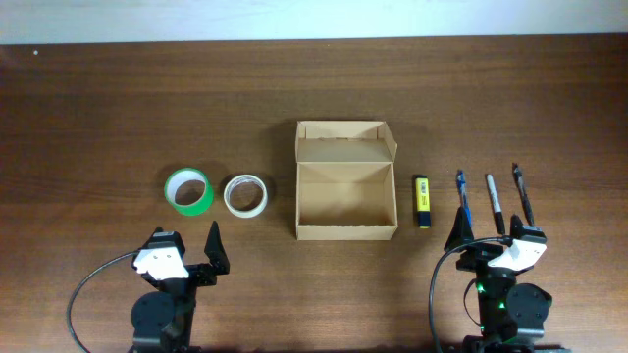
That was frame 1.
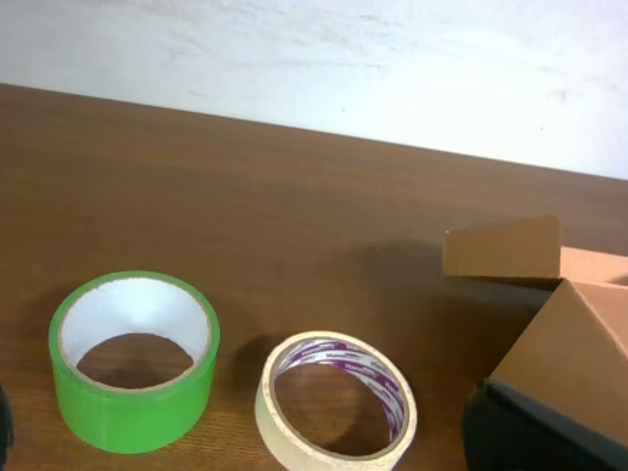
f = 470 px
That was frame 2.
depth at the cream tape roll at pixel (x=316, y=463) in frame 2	9 in.
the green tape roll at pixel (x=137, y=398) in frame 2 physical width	3 in.
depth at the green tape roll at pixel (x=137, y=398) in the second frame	8 in.
